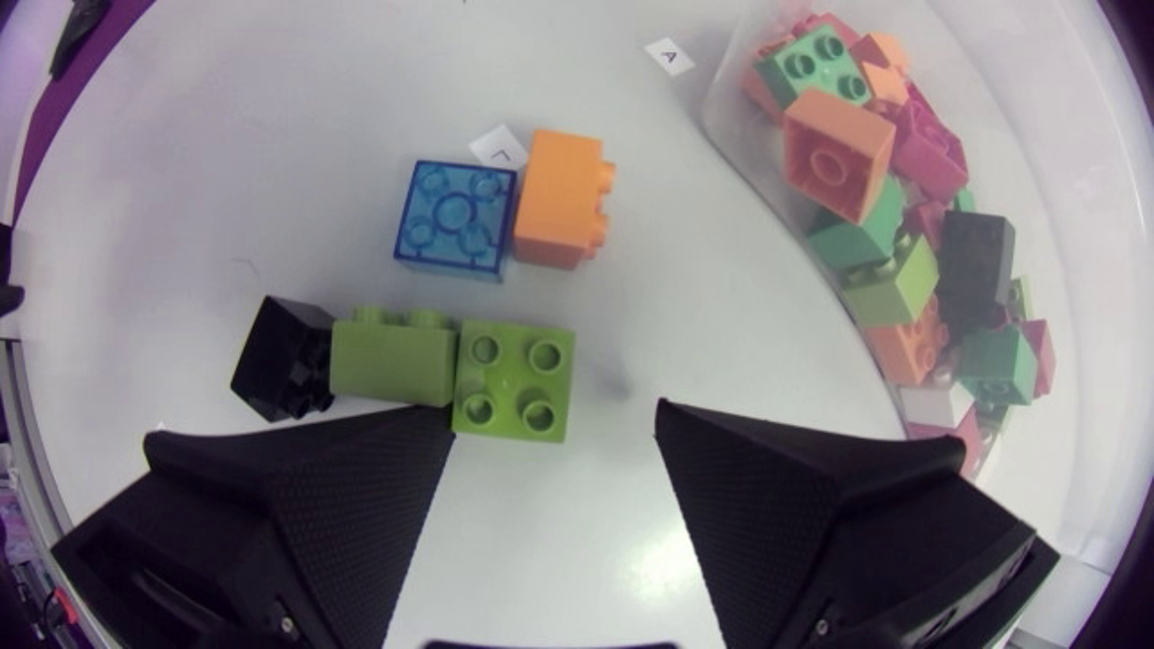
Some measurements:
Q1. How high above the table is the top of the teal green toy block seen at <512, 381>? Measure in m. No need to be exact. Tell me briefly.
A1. It reaches 0.02 m.

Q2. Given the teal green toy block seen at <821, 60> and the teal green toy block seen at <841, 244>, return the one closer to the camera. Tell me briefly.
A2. The teal green toy block seen at <821, 60>, by the look of it.

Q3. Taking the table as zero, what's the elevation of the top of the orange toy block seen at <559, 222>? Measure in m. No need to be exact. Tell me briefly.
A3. It reaches 0.03 m.

